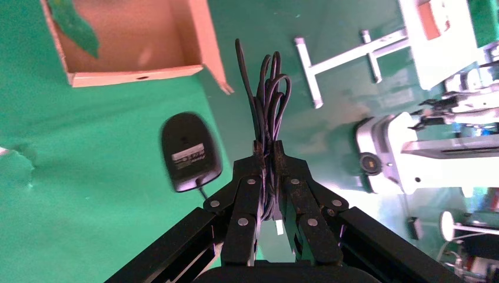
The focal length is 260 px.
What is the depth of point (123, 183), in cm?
35.0
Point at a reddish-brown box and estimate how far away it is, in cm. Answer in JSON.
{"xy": [135, 35], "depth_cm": 37.1}
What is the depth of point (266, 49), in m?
0.515
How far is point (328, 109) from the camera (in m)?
0.611
